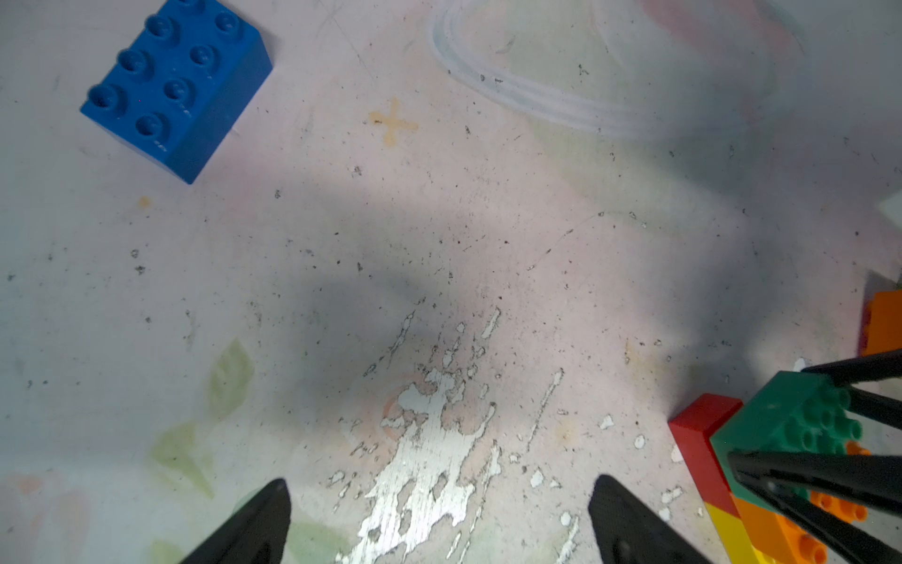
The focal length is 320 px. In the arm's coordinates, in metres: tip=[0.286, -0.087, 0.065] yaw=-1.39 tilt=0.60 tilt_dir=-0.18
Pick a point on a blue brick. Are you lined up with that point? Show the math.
Blue brick: at (176, 83)
Going straight down, the gripper lands at: (412, 426)
Error right in the image ~ -0.094 m
Error up in the image ~ 0.130 m
Image right, in the arm's axes = (cos(yaw), sin(yaw)) = (cos(-1.39), sin(-1.39)) = (0.180, -0.984)
Image up, in the arm's axes = (-sin(yaw), cos(yaw)) = (0.984, 0.180)
Move = error right * image right + error up * image up = -0.094 * (0.180, -0.984) + 0.130 * (0.984, 0.180) = (0.111, 0.116) m
New position = tip + move = (0.286, -0.087) + (0.111, 0.116) = (0.397, 0.029) m
Length of the move = sqrt(0.111**2 + 0.116**2) = 0.161 m
Lined up (within 0.02 m)? 0.161 >= 0.02, so no
